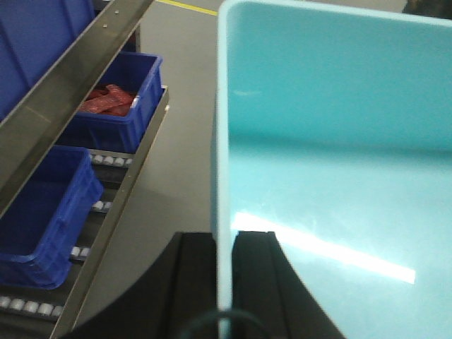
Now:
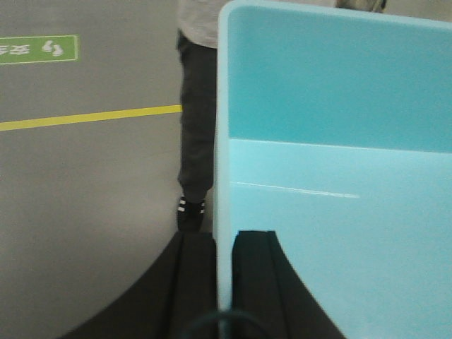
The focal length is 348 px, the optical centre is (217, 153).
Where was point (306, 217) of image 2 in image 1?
[376, 172]
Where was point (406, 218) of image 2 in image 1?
out of view
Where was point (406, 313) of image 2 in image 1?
out of view
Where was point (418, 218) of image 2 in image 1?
out of view
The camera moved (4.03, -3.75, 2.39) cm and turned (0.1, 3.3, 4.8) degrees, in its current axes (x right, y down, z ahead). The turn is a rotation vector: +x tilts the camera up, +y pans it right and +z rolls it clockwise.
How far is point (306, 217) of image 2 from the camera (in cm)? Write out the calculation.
Same point in image 1: (376, 172)
Lens distortion: small
Corrected for the turn = (376, 172) rotated by (-0.1, -3.3, -4.8) degrees = (353, 160)
Shift in y = 160 - 217 = -57 px
Pixels from centre = 160 - 153 = 7 px
Depth = (focal length * move down - pixels from centre * move ahead) / shift = (348 * (-3.75) - 7 * 2.39) / (-57) = (-1305 - 16.73) / (-57) = -1321.73 / (-57) = 23.2 cm
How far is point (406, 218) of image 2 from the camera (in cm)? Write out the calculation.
Same point in image 1: out of view, so can't triangulate
Estimated depth: about 23.3 cm
